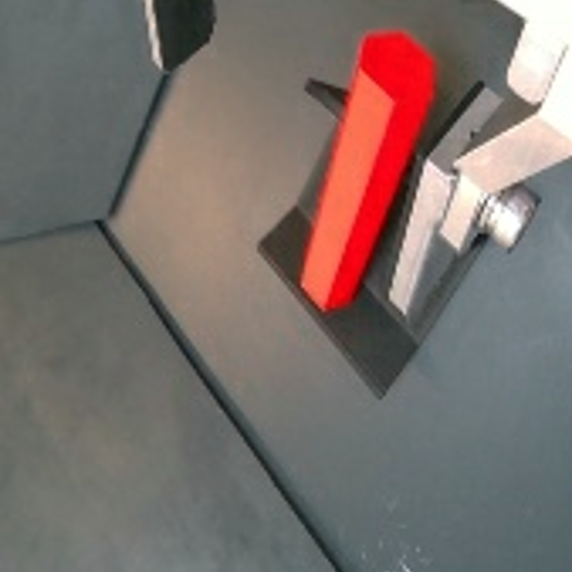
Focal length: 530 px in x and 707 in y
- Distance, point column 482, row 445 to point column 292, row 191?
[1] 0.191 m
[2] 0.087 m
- 1
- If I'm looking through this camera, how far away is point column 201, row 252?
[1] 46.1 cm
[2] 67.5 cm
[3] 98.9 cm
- 1
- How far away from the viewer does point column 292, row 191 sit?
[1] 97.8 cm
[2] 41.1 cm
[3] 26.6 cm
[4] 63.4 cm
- 2
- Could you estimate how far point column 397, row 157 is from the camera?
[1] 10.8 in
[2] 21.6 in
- 1
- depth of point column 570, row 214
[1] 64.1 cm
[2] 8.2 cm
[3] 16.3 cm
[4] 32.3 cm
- 4
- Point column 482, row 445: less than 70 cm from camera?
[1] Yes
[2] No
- 1
